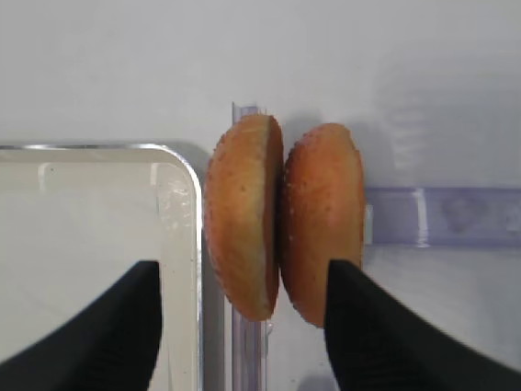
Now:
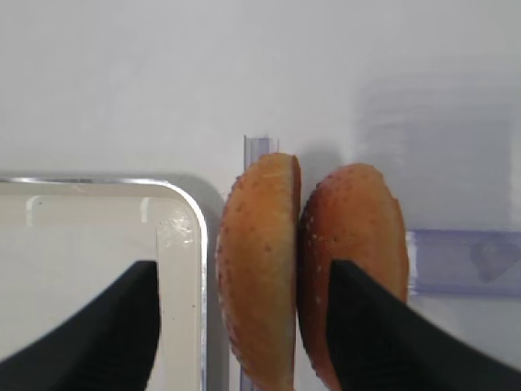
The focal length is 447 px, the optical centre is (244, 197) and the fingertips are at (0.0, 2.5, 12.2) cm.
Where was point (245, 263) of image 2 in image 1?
[225, 202]
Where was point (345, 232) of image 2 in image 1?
[312, 178]
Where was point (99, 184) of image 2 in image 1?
[104, 149]
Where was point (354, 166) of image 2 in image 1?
[324, 125]
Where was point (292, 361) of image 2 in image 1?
[266, 284]
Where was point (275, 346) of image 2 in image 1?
[251, 270]
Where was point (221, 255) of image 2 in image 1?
[207, 199]
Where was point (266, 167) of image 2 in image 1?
[245, 125]
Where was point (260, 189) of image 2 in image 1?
[239, 141]
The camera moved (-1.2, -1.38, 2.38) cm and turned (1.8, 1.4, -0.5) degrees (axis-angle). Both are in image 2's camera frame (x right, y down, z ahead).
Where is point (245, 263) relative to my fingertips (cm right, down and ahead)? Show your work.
In image 1: (225, 202)
Lens distortion: small
Without the rotation = (225, 202) rotated by (-1.8, -1.4, 0.5) degrees = (214, 216)
Disparity in y = 216 − 263 = -47 px
Pixels from centre = 216 − 197 = 19 px
Depth = (focal length × move down − pixels from centre × move ahead) / disparity = (447 × (-1.38) − 19 × 2.38) / (-47) = (-616.86 − 45.22) / (-47) = -662.08 / (-47) = 14.1 cm
Right of the camera = (x − centre x) × depth / focal length = (245 − 244) × 14.1 / 447 = 0.0 cm
Down from the camera = (y − centre y) × depth / focal length = (263 − 197) × 14.1 / 447 = 2.1 cm
Offset = (right, down, depth) − fingertips = (0.0, 2.1, 14.1) − (0.0, 2.5, 12.2) = (0.0, -0.4, 1.9) cm
Between the fingers? no
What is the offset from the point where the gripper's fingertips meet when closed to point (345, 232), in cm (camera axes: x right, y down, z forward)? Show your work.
In image 1: (312, 178)
Lens distortion: small
Without the rotation = (312, 178) rotated by (-1.8, -1.4, 0.5) degrees = (301, 193)
Disparity in x = 301 − 345 = -44 px
Pixels from centre = 301 − 244 = 57 px
Depth = (focal length × move right − pixels from centre × move ahead) / disparity = (447 × (-1.2) − 57 × 2.38) / (-44) = (-536.4 − 135.66) / (-44) = -672.06 / (-44) = 15.3 cm
Right of the camera = (x − centre x) × depth / focal length = (345 − 244) × 15.3 / 447 = 3.5 cm
Down from the camera = (y − centre y) × depth / focal length = (232 − 197) × 15.3 / 447 = 1.2 cm
Offset = (right, down, depth) − fingertips = (3.5, 1.2, 15.3) − (0.0, 2.5, 12.2) = (3.5, -1.3, 3.1) cm
Between the fingers? no
